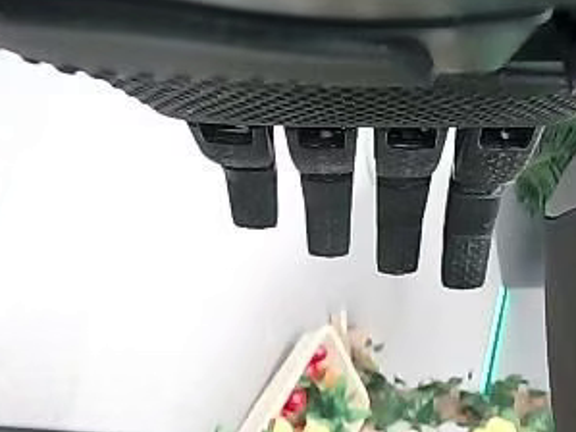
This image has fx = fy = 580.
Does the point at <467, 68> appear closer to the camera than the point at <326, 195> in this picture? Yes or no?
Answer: yes
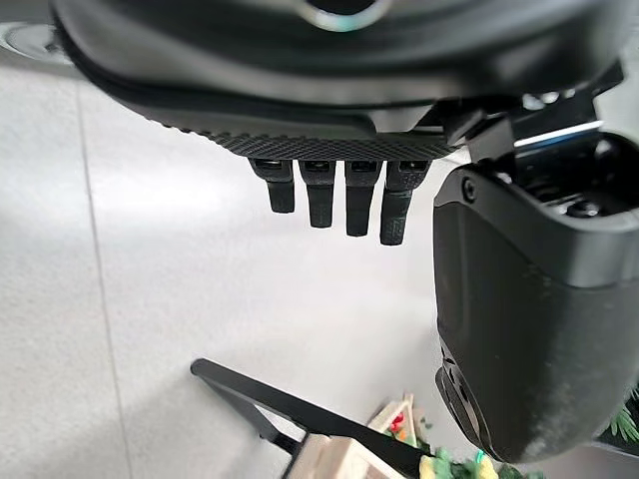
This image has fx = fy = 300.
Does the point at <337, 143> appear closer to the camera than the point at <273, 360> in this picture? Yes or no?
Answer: yes
